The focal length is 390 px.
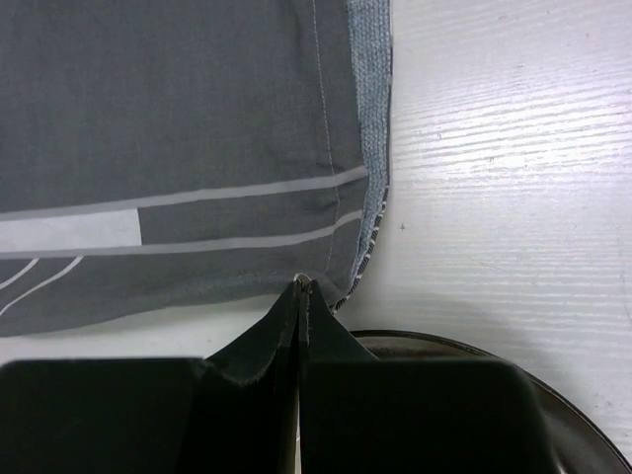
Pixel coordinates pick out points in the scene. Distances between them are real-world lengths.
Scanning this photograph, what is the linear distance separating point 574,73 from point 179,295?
0.246m

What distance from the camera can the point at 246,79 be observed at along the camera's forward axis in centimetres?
22.4

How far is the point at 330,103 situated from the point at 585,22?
12.6cm

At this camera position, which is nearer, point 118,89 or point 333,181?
point 333,181

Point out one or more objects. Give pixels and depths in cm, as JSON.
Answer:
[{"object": "hem", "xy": [343, 118], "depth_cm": 20.7}]

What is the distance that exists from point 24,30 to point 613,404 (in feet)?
1.419

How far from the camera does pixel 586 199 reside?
0.182 m

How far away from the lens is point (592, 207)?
181 millimetres

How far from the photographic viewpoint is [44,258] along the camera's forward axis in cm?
27.8

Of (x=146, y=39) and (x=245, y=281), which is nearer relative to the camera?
(x=245, y=281)

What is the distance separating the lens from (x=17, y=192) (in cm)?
28.6

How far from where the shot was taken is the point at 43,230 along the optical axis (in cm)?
27.8

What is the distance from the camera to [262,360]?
0.249 ft

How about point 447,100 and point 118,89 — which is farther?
point 118,89

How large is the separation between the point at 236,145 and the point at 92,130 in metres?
0.113

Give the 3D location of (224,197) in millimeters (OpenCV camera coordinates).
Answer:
(-55, -25, 230)

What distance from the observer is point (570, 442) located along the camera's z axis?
0.500 feet

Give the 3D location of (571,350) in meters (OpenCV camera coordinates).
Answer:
(0.120, 0.052, 0.183)
